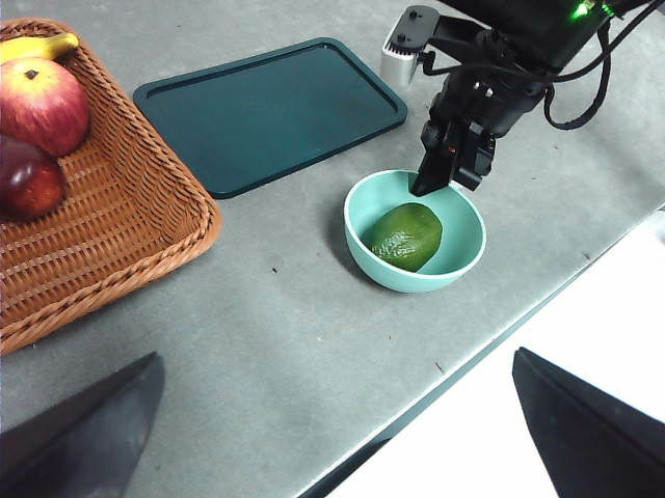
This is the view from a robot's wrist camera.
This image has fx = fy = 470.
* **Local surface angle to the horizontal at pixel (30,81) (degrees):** 10
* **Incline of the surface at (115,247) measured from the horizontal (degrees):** 0
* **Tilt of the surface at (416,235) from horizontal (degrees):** 7
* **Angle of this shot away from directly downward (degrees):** 35
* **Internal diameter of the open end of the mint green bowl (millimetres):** 110
